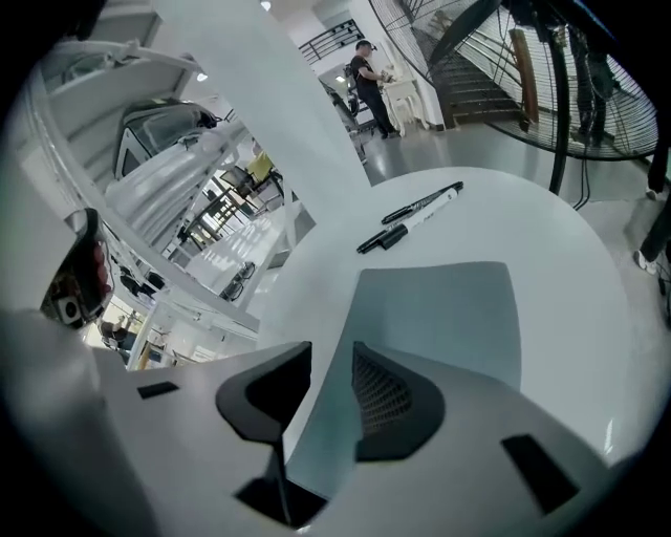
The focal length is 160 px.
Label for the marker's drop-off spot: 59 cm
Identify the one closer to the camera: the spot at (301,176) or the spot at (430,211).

The spot at (430,211).

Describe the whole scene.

A gripper with two dark fingertips is held over a round white table with a grey mat and some pens or markers on it. Behind it is a bright indoor space with a pale floor, a dark staircase and a large round wire structure. A person in dark clothes and a cap stands in the background near a small white table.

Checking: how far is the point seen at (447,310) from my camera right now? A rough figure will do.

125 mm.

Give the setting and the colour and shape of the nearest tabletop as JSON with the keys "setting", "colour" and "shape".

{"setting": "indoors", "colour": "white", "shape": "round"}

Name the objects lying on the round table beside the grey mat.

Pens or markers

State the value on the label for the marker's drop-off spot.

The label gives 59 cm.

